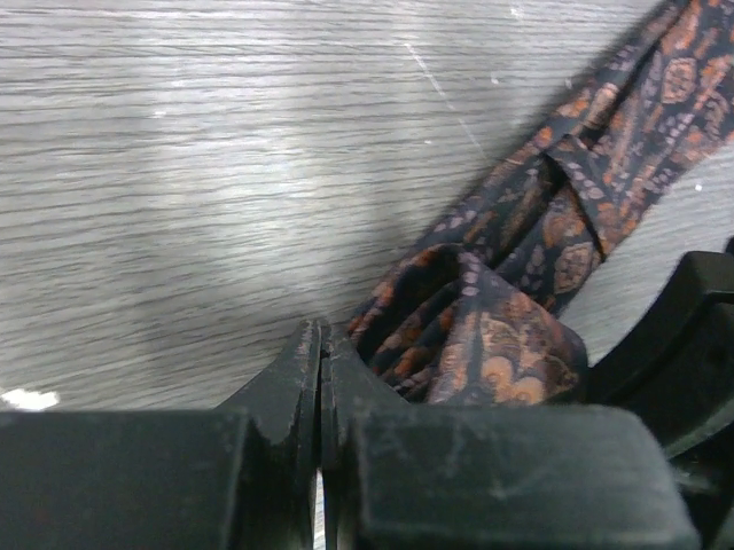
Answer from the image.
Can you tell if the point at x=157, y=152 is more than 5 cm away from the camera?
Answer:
yes
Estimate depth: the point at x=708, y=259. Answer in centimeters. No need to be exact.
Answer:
13
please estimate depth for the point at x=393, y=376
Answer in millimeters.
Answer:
137
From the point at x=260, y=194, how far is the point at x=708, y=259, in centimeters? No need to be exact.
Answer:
12
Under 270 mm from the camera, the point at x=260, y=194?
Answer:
yes
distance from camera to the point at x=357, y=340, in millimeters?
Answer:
152
